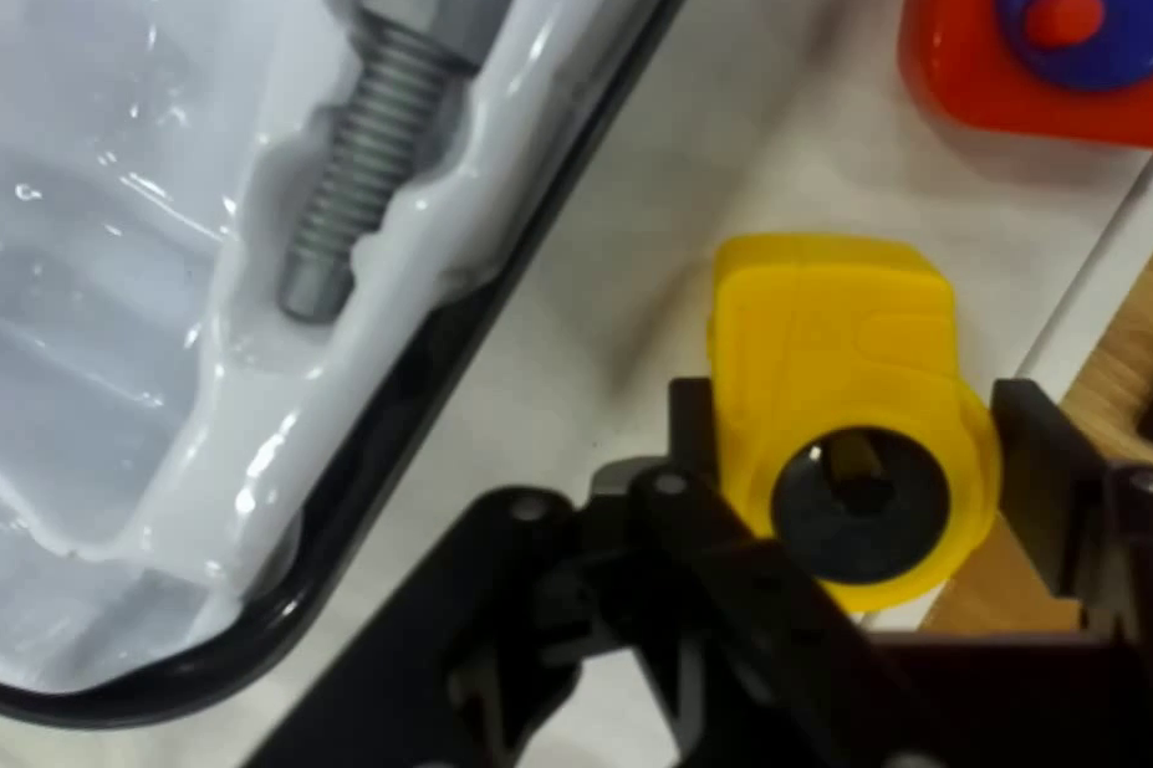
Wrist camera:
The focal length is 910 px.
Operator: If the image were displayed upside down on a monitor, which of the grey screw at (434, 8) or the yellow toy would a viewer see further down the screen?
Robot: the grey screw
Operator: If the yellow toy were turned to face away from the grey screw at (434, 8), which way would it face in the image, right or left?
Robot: right
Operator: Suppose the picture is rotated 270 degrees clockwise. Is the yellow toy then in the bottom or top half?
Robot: top
